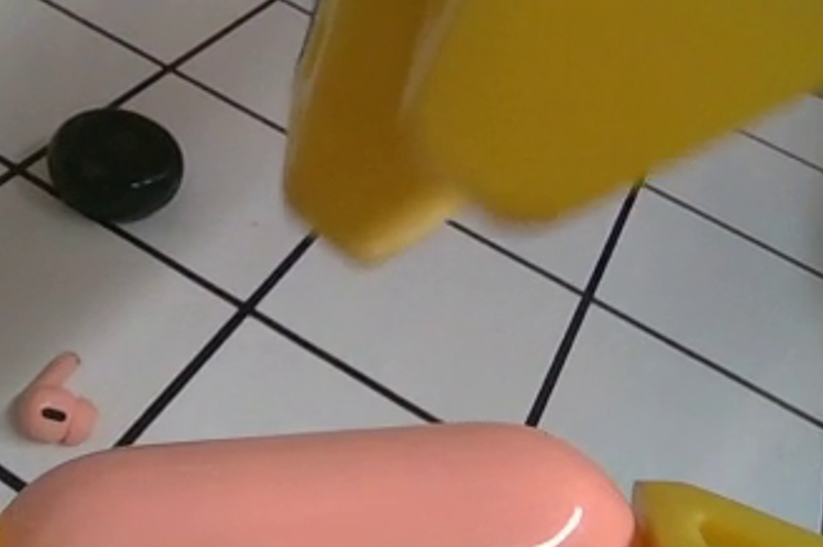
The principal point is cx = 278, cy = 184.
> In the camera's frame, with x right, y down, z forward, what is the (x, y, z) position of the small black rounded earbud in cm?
[-5.8, -0.9, 35.1]
